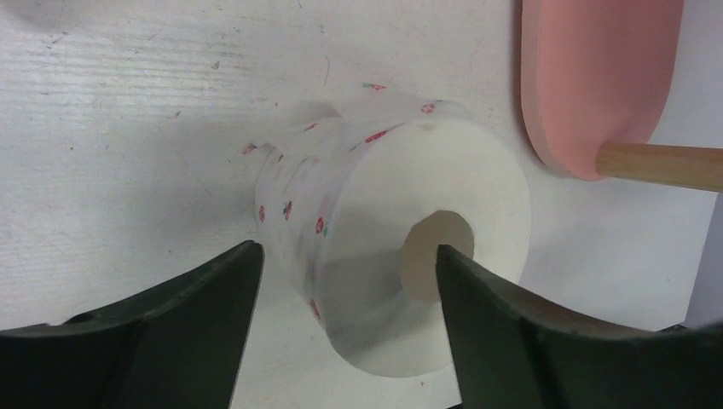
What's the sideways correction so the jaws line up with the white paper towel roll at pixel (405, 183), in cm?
Estimate: 2.2 cm to the right.
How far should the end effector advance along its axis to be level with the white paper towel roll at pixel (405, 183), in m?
The white paper towel roll at pixel (405, 183) is 0.012 m ahead.
